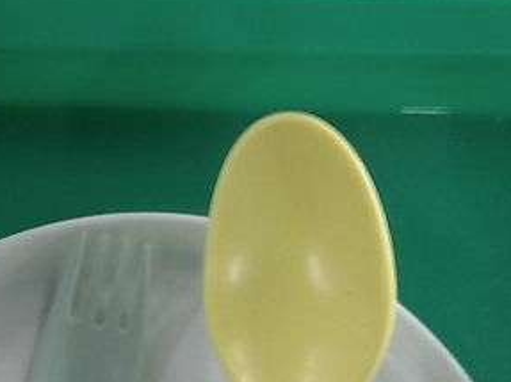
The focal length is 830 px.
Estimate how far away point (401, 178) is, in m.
0.21
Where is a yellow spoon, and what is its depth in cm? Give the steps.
Location: (298, 240)
Endpoints: (216, 349), (385, 349)
Size in the image = 385 - 216 = 169 px
True size: about 3.4 cm
Distance = focal length * true size / size in the image = 830 * 3.4 / 169 = 16.7 cm
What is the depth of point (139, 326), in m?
0.20
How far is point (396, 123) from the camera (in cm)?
21.5
